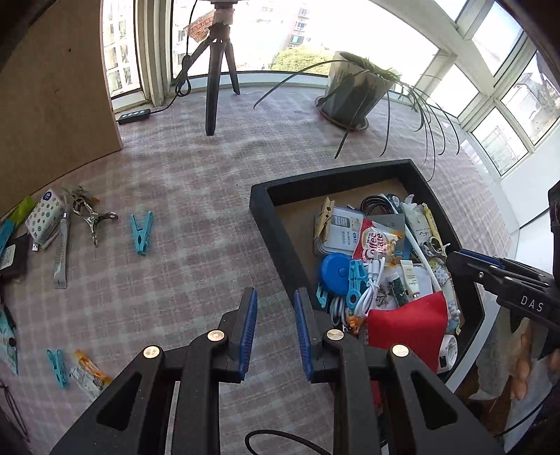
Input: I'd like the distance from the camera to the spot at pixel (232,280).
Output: 25.6 cm
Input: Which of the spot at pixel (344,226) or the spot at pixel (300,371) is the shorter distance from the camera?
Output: the spot at pixel (300,371)
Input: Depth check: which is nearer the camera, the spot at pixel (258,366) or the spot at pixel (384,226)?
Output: the spot at pixel (258,366)
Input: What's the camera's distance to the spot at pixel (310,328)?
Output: 8.4 cm
